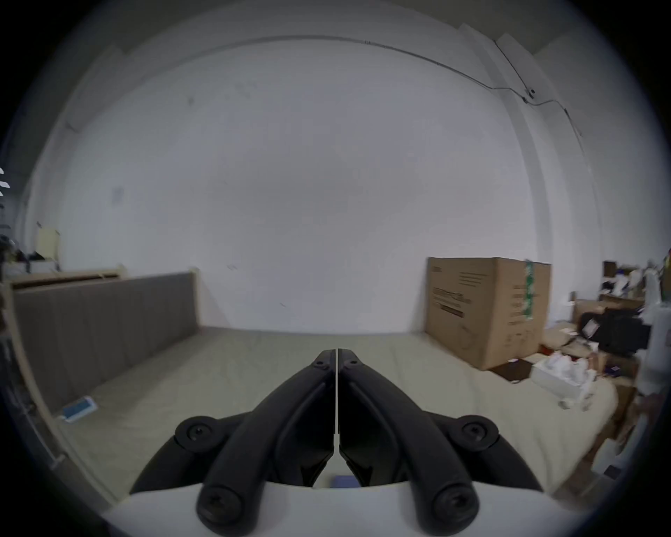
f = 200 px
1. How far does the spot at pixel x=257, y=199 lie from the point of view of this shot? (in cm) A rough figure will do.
113 centimeters.
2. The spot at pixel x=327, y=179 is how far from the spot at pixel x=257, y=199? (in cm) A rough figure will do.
45 centimeters.
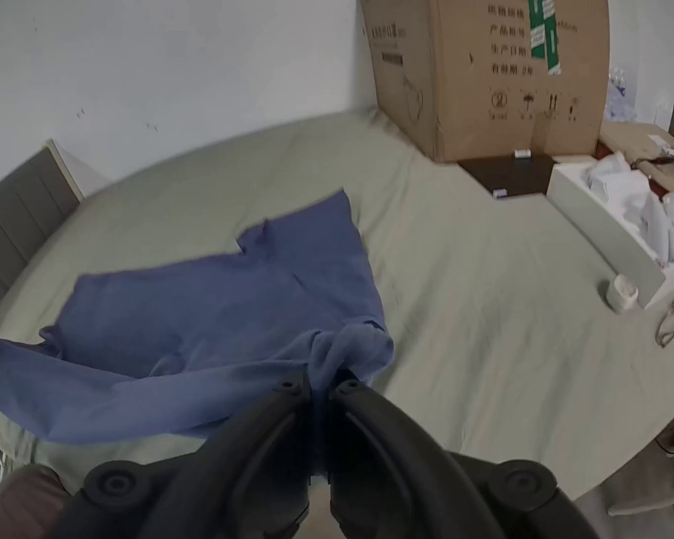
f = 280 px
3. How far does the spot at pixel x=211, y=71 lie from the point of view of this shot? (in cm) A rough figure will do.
81 centimeters.
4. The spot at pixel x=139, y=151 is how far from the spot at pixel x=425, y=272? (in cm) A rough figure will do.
127 centimeters.
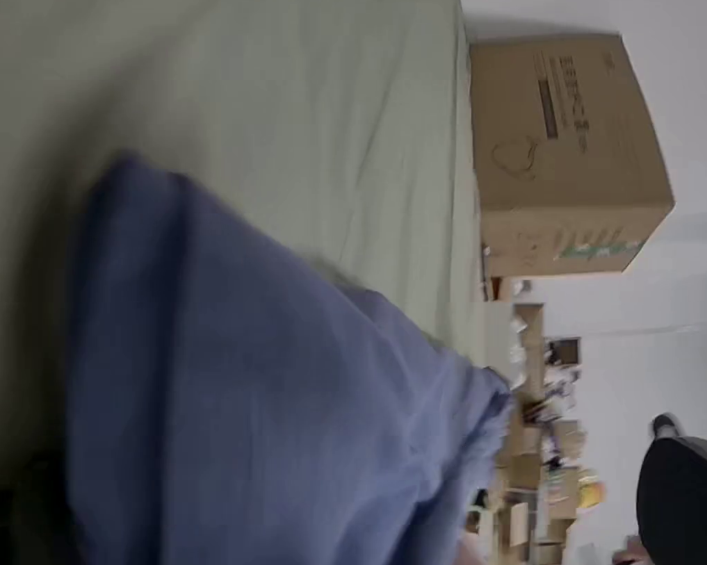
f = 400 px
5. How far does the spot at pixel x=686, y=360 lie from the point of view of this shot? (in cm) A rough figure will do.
253 centimeters.
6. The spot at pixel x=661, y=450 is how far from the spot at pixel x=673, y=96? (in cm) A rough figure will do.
135 centimeters.
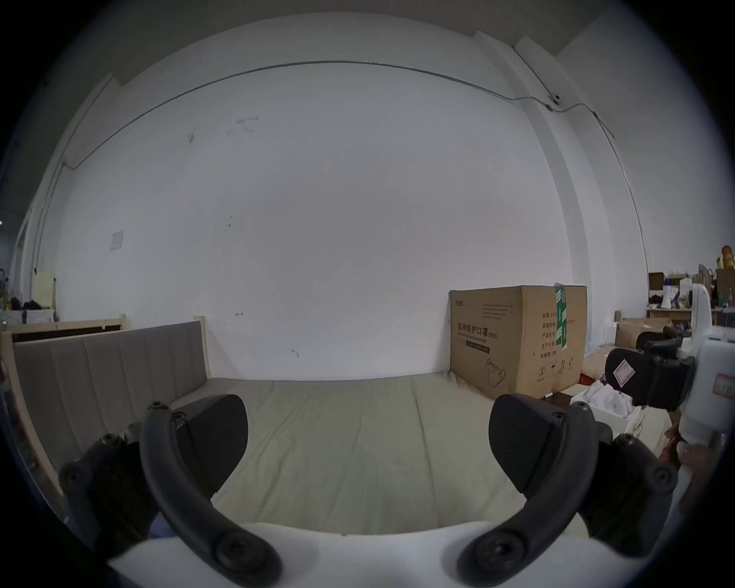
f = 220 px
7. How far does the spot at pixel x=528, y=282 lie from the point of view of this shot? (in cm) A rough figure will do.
134 centimeters.
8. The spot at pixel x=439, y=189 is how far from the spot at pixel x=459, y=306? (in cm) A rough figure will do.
78 centimeters.
